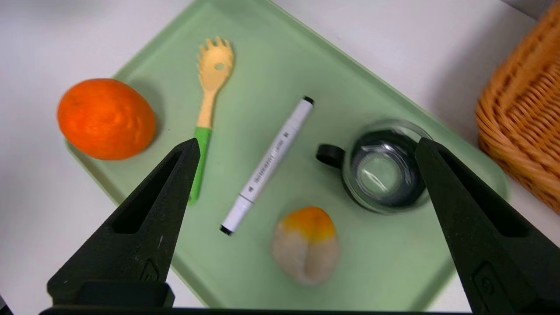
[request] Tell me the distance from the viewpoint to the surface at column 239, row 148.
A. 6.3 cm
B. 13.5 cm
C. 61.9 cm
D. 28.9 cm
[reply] D
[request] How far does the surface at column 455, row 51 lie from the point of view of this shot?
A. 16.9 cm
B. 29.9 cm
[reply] B
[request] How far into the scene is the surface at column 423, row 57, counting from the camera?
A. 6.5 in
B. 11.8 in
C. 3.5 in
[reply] B
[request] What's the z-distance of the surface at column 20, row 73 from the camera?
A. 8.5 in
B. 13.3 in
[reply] B
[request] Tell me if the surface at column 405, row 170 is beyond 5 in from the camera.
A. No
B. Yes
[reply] B
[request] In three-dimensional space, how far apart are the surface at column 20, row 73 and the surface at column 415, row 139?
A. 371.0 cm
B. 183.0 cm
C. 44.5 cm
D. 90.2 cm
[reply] C
